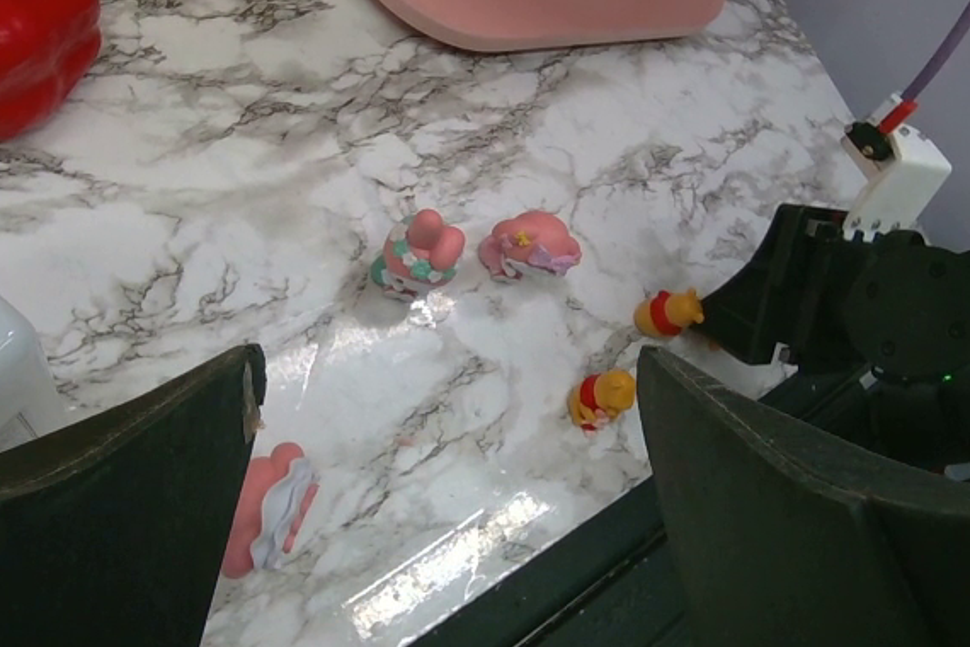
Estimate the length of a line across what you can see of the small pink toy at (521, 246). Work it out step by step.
True span ≈ 6.3 cm
Edges: (478, 252), (574, 239)
Span in pixels = √((574 − 478)² + (252 − 239)²) = 97 px
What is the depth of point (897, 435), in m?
0.519
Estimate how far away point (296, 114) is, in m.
0.413
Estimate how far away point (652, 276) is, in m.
0.502
